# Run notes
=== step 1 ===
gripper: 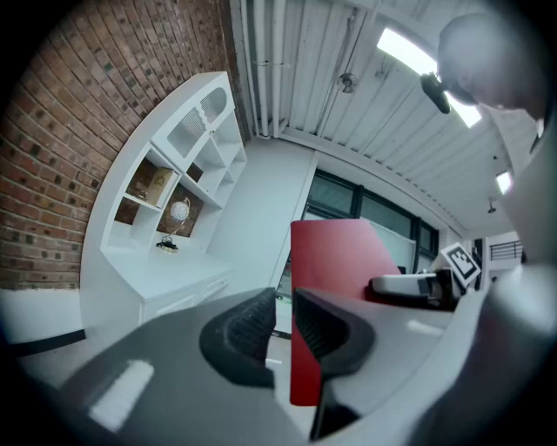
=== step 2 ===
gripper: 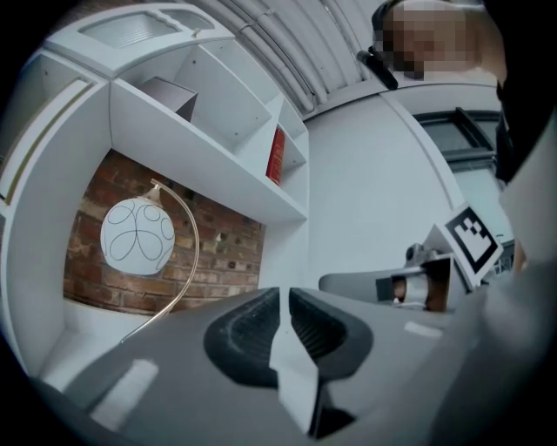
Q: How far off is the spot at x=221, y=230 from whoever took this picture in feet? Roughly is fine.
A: About 2 feet.
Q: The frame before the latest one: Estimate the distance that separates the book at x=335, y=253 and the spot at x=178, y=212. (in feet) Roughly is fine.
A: About 3 feet.
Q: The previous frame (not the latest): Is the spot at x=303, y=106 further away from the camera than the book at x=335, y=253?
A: Yes.
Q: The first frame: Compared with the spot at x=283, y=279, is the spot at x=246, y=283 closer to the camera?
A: Yes.
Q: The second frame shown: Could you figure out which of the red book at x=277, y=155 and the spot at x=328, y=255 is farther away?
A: The spot at x=328, y=255.
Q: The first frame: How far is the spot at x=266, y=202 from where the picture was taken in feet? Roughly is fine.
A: About 6 feet.
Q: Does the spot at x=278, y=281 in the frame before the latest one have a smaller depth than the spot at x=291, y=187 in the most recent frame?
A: No.
